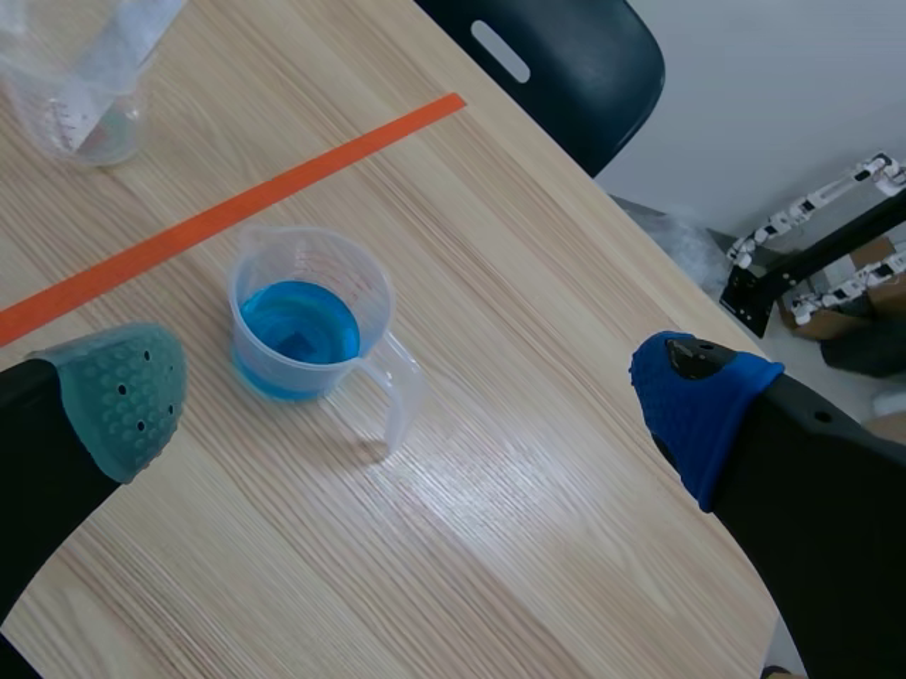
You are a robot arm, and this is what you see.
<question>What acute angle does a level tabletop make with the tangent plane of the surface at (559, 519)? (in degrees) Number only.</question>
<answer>0</answer>
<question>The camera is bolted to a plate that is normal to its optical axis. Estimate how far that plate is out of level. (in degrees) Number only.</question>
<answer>35</answer>
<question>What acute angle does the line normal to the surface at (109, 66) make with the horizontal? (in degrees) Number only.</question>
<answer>35</answer>
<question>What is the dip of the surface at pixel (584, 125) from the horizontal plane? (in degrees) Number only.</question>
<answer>78</answer>
